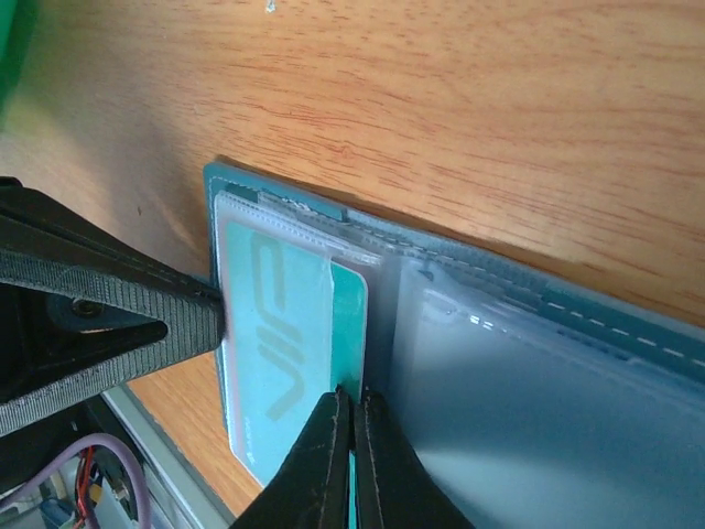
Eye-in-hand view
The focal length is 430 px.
est. distance the spot at pixel (167,206) to the spot at pixel (590,462) (meters) = 0.15
estimated depth of the spot at pixel (32,269) (meters) = 0.11
camera-to-spot at pixel (167,206) distance (meters) = 0.16
nearer to lens (the spot at pixel (188,153) / the spot at pixel (458,431)) = spot at pixel (458,431)
the spot at pixel (365,220) to the spot at pixel (188,153) straight line (meters) = 0.08
the spot at pixel (163,129) depth (meters) = 0.15
the spot at pixel (365,220) range from camera (meters) = 0.09
